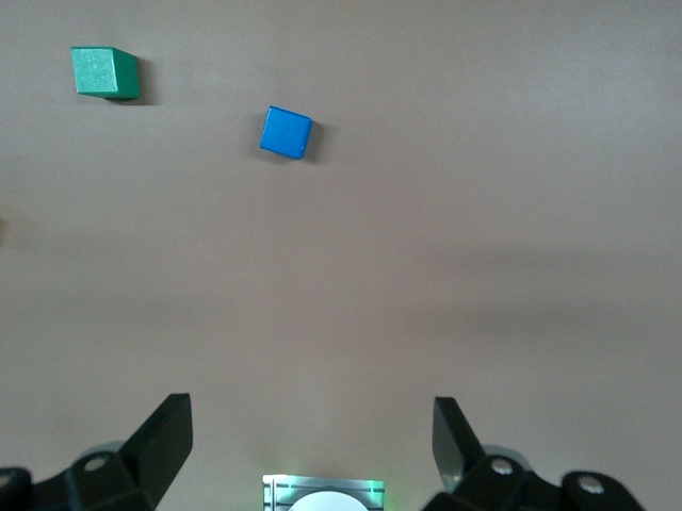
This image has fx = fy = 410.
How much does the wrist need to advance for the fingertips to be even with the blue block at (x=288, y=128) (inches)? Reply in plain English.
Measured along the approach axis, the fingertips are short of the blue block at (x=288, y=128) by 13.1 in.
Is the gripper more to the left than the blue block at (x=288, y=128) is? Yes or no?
No
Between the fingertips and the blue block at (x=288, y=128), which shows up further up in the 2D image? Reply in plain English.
In the 2D image, the blue block at (x=288, y=128) appears further up.
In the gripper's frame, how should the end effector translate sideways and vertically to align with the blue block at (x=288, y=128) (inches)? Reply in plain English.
In gripper coordinates, pointing the fingers straight at the blue block at (x=288, y=128) calls for a shift of 2.0 in left and 6.7 in up.
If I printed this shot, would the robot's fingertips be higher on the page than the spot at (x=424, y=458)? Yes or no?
Yes.
